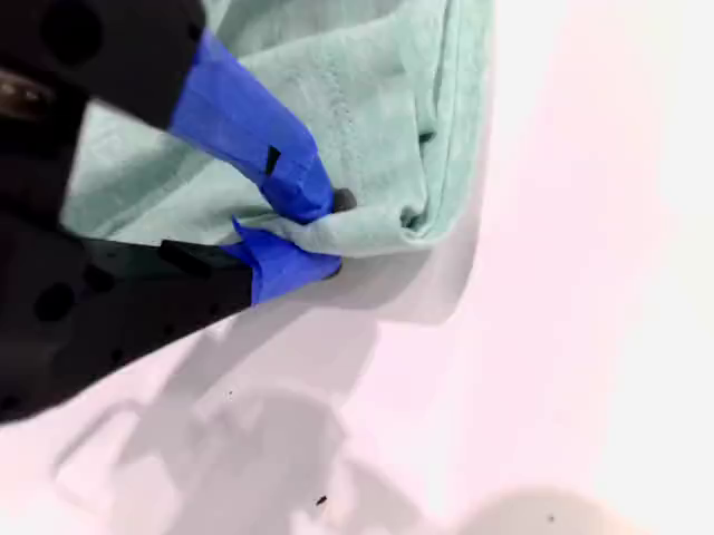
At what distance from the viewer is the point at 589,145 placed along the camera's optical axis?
0.559 ft

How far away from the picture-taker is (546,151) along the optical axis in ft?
0.574

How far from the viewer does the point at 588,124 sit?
17.2 centimetres

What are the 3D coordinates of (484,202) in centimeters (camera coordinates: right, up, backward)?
(5.0, 2.9, -17.8)

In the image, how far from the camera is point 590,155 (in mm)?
170

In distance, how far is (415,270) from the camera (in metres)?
0.179

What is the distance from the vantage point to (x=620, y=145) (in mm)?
167

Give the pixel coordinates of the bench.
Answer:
(580,333)

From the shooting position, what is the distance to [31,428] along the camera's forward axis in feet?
0.735

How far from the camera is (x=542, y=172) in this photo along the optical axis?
0.174m

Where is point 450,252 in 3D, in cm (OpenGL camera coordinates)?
(3.6, 0.8, -17.7)
